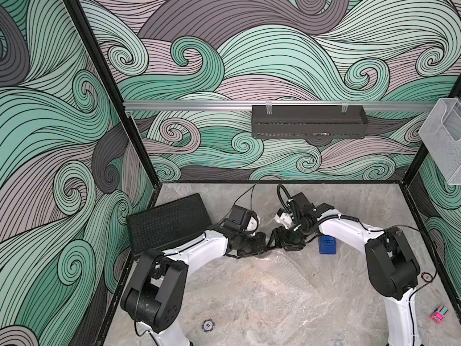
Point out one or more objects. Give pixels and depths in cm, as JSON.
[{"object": "black ribbed case", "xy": [150, 231], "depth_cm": 99.6}, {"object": "pink small box", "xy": [437, 316], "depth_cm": 82.1}]
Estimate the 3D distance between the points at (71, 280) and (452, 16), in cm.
134.4
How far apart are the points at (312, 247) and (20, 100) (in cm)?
93.6
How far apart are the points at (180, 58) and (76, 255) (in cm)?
68.9
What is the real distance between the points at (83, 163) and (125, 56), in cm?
37.6
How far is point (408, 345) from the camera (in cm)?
62.1
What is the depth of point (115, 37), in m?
0.814
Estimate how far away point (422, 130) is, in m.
0.993
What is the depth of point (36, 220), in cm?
64.2
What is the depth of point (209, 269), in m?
0.953
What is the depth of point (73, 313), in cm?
75.9
